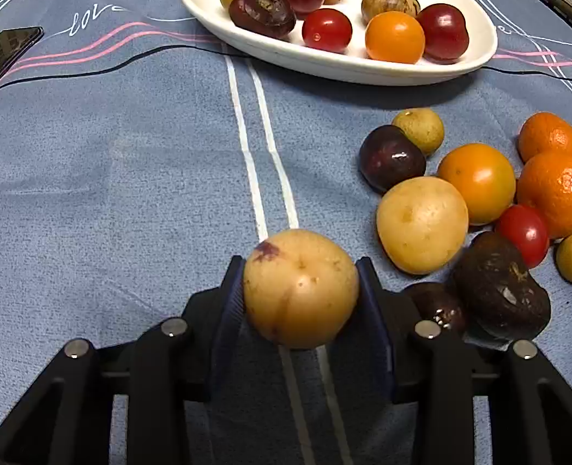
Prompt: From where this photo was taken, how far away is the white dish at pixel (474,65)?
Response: Approx. 15.8 centimetres

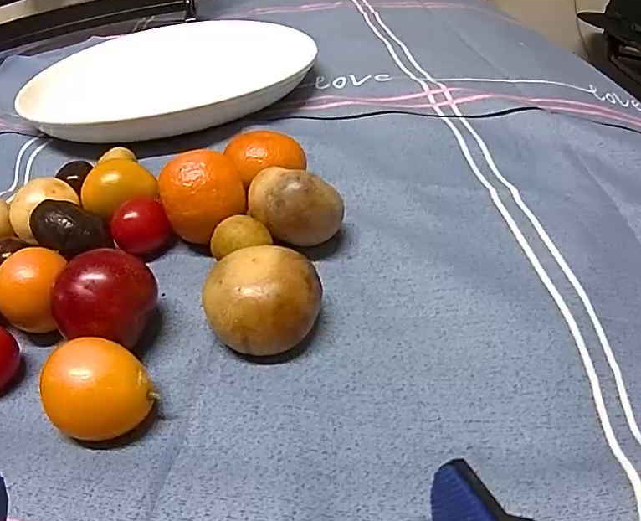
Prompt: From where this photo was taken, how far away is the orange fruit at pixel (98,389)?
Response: Approx. 14.8 centimetres

